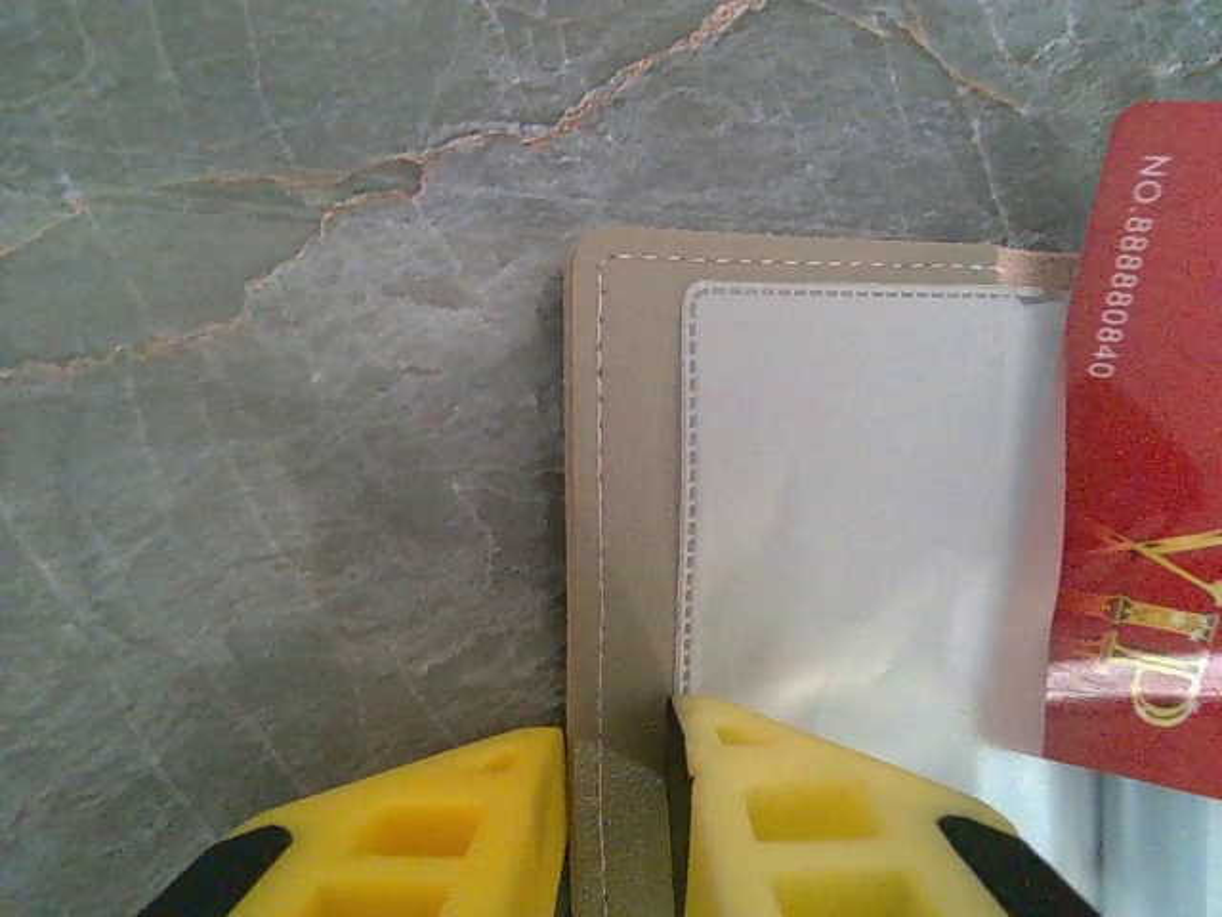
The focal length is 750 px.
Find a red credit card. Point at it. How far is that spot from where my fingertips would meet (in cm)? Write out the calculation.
Where the fingertips would meet: at (611, 738), depth ≈ 9.4 cm
Red credit card: at (1135, 667), depth ≈ 9.7 cm
Ahead = object depth − fingertip depth = 9.7 − 9.4 = 0.3 cm
Right of the fingertips ≈ 6.8 cm
Down from the fingertips ≈ -0.8 cm
Distance = √(ahead² + right² + down²) = √(0.3² + 6.8² + (-0.8)²) = 6.9 cm
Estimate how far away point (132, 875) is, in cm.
8.4
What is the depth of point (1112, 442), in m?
0.097
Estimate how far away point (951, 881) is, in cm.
5.5
